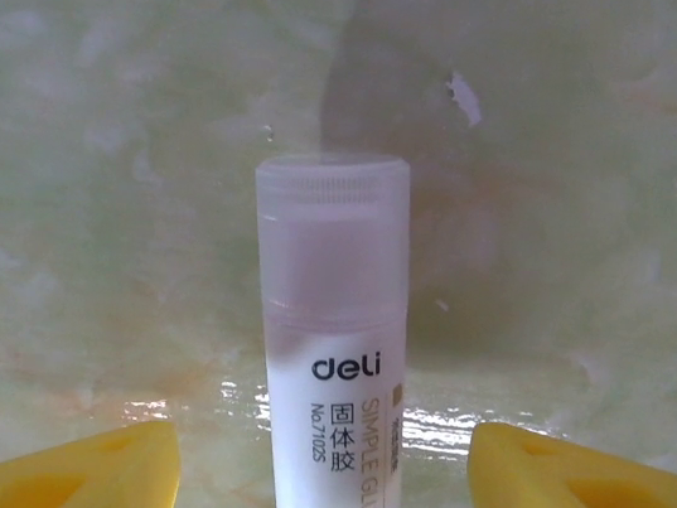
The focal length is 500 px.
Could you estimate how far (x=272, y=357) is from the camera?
0.271ft

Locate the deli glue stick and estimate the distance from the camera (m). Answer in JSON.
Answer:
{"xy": [334, 375], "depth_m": 0.078}

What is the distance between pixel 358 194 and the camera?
7.5 centimetres

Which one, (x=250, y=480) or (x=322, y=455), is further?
(x=250, y=480)

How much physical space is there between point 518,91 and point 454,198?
0.023 metres

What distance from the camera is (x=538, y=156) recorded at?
3.86 inches

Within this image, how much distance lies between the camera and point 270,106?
9.1 centimetres

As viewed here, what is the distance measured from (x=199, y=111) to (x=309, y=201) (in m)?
0.033

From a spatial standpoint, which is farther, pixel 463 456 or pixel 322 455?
pixel 463 456

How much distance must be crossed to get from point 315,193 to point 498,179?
0.144ft

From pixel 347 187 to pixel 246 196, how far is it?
2.9cm

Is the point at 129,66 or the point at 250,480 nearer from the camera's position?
the point at 129,66

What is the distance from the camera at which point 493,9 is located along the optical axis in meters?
0.090

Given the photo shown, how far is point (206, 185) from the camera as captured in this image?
0.094m

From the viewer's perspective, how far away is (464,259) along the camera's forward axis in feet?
0.335

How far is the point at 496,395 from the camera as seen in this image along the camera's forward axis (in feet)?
0.364

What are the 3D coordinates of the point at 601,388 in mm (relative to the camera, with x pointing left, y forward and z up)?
(-59, 113, -30)

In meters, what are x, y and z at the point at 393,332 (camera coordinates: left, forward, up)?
(-0.009, 0.082, -0.013)
